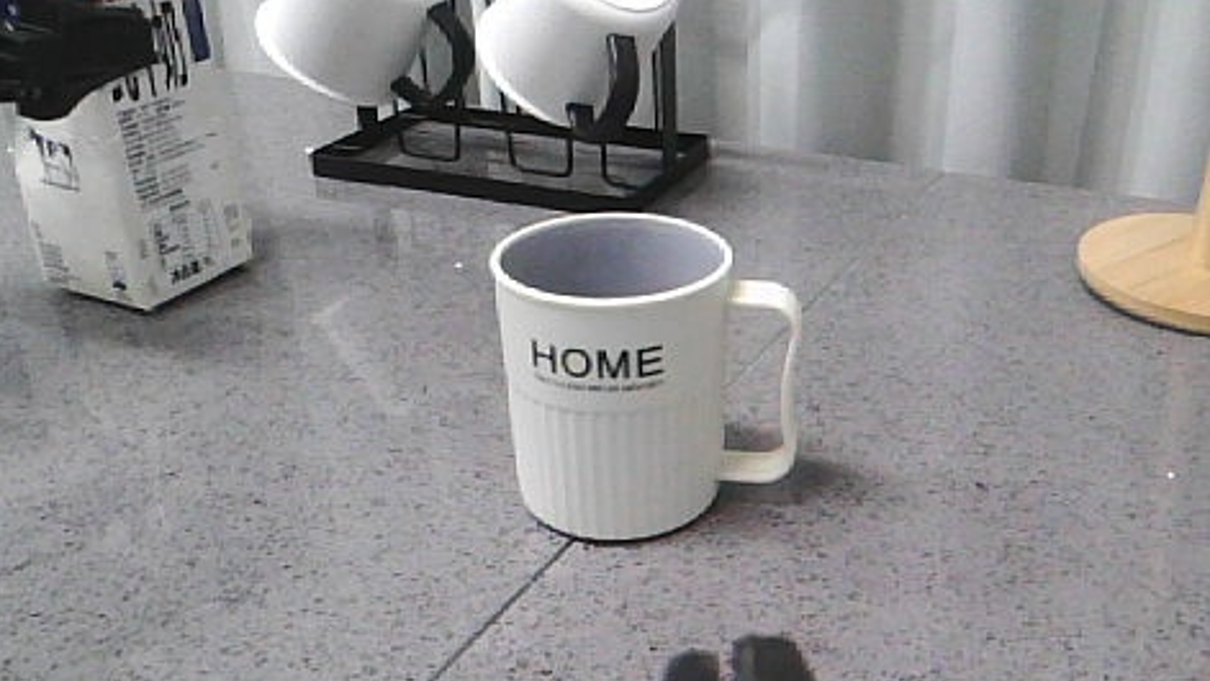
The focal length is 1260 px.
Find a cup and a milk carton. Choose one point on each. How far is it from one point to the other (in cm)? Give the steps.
Cup: pixel (612, 301), depth ≈ 40.1 cm
Milk carton: pixel (129, 181), depth ≈ 58.8 cm
Difference across the image ≈ 24.7 cm
Depth difference = 58.8 − 40.1 = 18.7 cm
Distance = √(difference across the image² + depth difference²) = √(24.7² + 18.7²) = 31.0 cm
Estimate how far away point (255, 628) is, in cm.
41.2
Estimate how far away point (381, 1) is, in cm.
70.3
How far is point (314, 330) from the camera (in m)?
0.607
